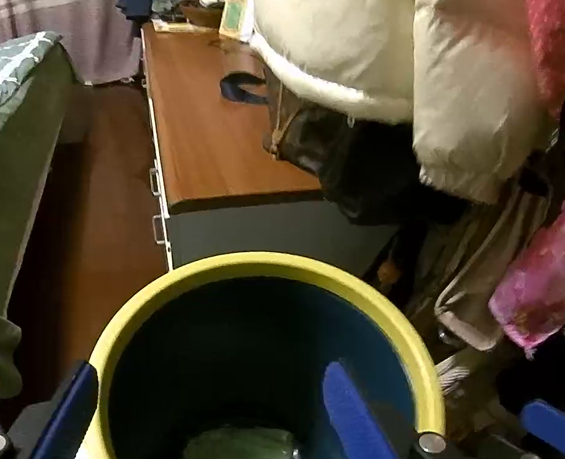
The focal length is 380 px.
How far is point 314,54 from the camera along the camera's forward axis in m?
0.30

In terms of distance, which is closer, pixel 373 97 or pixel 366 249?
pixel 373 97

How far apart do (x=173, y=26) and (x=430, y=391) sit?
1.74 metres

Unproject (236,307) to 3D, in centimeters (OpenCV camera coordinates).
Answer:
(-3.7, 6.4, 30.6)

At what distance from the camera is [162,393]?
290mm

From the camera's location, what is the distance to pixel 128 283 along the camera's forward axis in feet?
3.84

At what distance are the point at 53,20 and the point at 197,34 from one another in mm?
1469

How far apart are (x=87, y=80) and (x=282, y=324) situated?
2.70 m

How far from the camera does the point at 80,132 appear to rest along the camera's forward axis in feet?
6.31

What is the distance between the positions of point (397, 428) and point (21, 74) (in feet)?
4.94

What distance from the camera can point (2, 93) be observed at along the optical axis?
0.92 m

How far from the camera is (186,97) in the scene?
2.838 feet

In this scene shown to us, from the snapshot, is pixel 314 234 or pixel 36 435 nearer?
pixel 36 435

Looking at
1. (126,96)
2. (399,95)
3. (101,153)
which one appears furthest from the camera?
(126,96)

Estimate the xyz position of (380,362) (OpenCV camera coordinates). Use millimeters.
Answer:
(80, 101, 280)

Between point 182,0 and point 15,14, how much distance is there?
1396 mm

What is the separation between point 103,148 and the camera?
5.909 feet

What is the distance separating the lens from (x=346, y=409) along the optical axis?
9.5 cm

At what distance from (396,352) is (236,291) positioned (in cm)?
13.5

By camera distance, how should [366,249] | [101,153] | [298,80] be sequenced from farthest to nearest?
[101,153], [366,249], [298,80]

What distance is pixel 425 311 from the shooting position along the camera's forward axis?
518 mm

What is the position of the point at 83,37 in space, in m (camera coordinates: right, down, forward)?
(-1.301, -1.402, 2.161)

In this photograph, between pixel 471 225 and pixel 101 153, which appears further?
pixel 101 153
